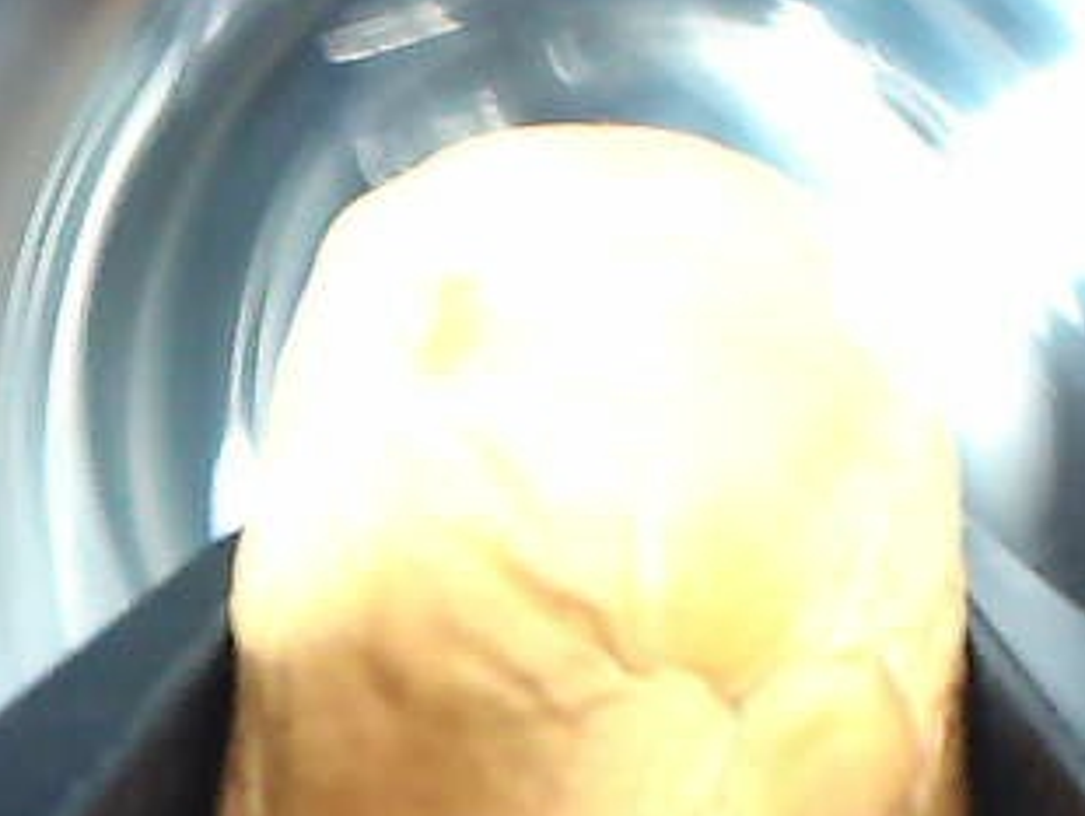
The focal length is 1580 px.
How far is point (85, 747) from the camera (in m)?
0.085
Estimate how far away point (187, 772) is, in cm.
9.3
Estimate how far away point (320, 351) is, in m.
0.106
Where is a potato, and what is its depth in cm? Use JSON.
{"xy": [596, 565], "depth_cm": 9.1}
